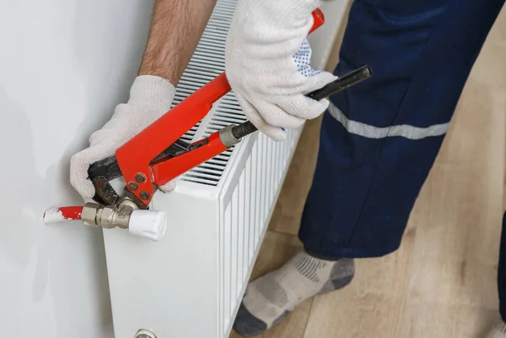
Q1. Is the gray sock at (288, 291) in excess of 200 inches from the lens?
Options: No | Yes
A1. No

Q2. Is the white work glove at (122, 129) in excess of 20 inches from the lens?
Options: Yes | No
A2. Yes

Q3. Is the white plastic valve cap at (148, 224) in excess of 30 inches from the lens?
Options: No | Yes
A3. Yes

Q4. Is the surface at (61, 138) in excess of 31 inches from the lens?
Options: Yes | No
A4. Yes

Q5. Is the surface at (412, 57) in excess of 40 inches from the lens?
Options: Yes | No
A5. Yes

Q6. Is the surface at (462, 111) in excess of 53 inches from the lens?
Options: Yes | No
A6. Yes

